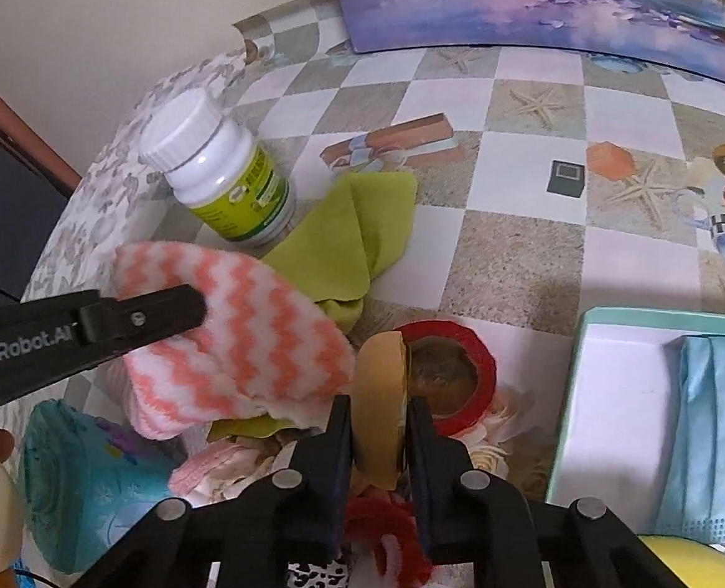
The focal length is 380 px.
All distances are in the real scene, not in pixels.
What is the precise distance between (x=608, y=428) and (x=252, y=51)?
512 millimetres

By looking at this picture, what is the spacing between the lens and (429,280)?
7.52 inches

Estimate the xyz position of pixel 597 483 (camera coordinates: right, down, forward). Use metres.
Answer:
(0.095, 0.076, 0.119)

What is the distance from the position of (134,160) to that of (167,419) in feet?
1.370

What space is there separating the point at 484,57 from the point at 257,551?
327 millimetres

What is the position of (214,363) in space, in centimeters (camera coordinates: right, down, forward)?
(-5.9, 2.7, 14.2)

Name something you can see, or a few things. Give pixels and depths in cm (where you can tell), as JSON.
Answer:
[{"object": "checkered tablecloth", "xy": [524, 253], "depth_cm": 17.7}, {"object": "white pill bottle", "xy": [219, 166], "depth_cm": 18.7}, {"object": "lime-green cloth", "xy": [363, 235], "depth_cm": 20.9}, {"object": "teal cloth", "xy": [76, 483], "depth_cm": 11.9}, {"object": "red fuzzy strand", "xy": [406, 543]}, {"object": "tan oval sponge", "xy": [378, 403], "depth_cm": 9.7}]

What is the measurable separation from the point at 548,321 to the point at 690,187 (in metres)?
0.125

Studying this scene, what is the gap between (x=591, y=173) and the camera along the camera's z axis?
0.589 feet

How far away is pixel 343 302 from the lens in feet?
0.614

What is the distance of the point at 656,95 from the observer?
0.596 ft

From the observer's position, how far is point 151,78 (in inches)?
22.55

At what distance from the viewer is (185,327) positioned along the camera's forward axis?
14.0 cm

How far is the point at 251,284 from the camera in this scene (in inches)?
6.16

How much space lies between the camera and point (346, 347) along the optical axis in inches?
6.01

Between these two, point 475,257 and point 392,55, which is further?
point 392,55

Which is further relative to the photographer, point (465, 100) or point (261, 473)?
point (465, 100)

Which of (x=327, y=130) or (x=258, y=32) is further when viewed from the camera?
(x=258, y=32)
